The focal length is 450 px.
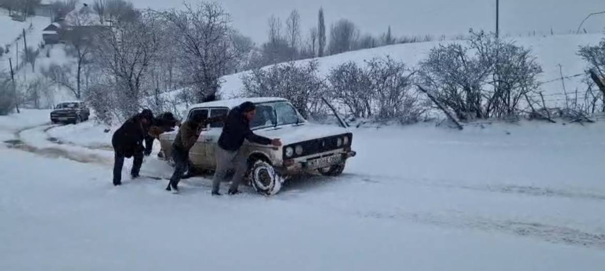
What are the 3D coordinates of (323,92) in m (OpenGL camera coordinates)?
(0.70, 1.41, -14.62)

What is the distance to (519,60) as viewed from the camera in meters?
11.2

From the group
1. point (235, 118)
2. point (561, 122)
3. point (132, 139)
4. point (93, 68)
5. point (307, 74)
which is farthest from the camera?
point (93, 68)

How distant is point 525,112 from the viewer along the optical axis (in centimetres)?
1081

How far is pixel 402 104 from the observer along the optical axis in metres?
13.0

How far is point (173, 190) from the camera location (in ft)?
24.6

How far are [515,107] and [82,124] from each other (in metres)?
22.6

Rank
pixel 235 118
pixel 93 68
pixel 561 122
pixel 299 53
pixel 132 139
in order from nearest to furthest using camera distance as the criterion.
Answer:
pixel 235 118 < pixel 132 139 < pixel 561 122 < pixel 93 68 < pixel 299 53

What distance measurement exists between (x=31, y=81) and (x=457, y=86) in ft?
193

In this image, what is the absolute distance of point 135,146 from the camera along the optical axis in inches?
330

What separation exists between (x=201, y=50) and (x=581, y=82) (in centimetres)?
1266

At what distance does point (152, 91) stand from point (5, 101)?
22.7 metres

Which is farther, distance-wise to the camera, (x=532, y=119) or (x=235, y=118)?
(x=532, y=119)

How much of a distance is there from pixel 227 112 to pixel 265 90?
7300 millimetres

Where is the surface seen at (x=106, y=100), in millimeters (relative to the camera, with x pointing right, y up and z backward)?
(-9194, 1652, -20984)

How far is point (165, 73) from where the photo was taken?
2306cm

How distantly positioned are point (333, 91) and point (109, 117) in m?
12.2

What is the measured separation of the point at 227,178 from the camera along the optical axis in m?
8.47

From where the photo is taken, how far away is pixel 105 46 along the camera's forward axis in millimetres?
22078

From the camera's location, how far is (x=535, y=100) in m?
10.9

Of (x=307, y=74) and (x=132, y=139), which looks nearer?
(x=132, y=139)

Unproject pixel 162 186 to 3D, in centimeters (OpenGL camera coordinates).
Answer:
(-251, -91, -798)

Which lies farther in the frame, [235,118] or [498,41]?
[498,41]
